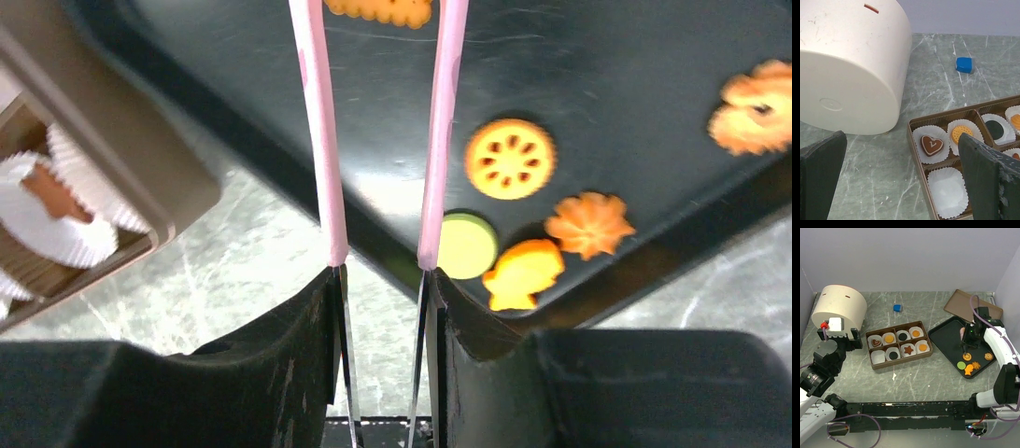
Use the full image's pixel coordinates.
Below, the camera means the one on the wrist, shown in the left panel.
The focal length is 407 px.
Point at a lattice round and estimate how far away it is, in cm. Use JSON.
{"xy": [510, 159], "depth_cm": 21.5}
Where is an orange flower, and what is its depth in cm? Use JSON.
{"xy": [589, 224], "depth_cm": 22.1}
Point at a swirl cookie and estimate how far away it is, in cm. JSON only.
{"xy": [756, 95], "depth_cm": 18.0}
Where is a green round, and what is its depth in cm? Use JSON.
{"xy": [467, 245], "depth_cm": 24.6}
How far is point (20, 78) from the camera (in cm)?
18.9
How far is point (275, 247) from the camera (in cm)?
28.9
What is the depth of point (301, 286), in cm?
30.3
